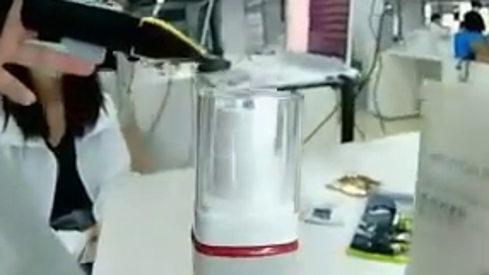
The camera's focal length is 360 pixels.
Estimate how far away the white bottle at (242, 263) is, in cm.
9.3
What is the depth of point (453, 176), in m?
0.116
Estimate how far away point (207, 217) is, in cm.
8.8
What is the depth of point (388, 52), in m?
3.498
